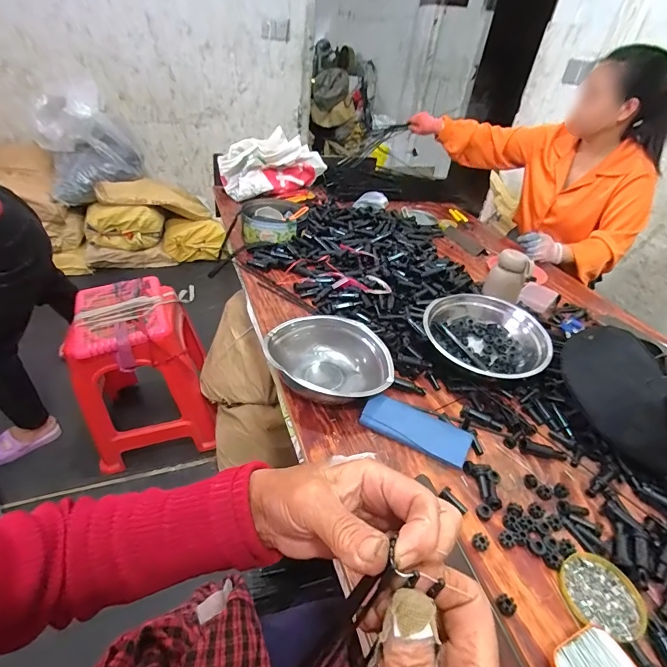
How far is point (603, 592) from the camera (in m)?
0.428
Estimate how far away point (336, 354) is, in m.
0.620
